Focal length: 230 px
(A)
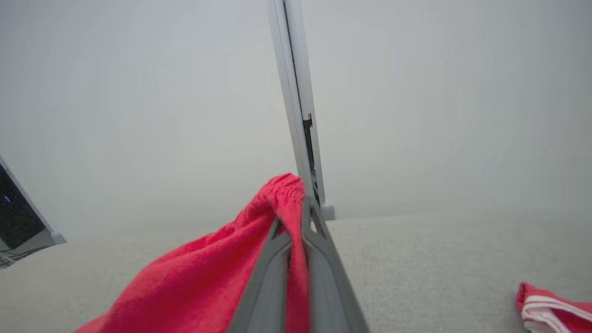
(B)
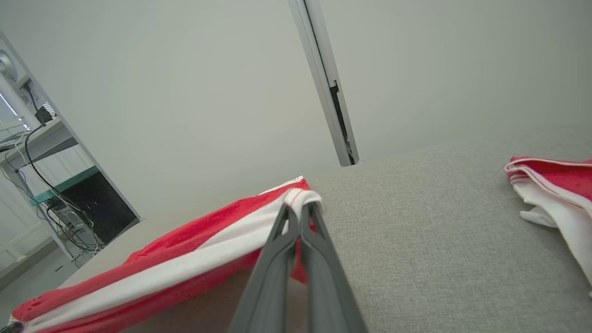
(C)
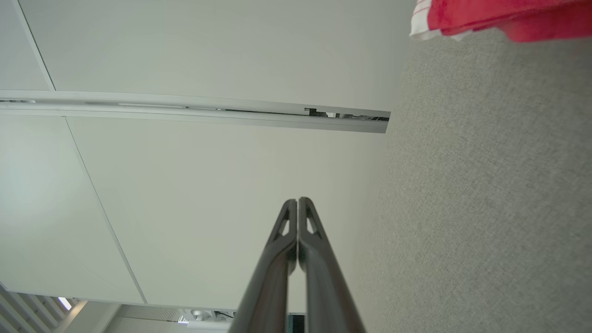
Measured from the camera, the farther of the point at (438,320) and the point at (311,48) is the point at (311,48).
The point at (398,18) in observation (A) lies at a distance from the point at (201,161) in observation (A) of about 50.3 cm.
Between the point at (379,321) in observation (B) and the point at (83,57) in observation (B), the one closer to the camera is the point at (379,321) in observation (B).
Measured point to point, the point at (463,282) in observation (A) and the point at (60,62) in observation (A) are 80.2 cm apart.
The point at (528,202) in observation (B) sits 19.5 cm from the camera.
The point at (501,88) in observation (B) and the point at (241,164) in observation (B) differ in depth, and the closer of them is the point at (501,88) in observation (B).
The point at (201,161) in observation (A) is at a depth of 55.6 cm.
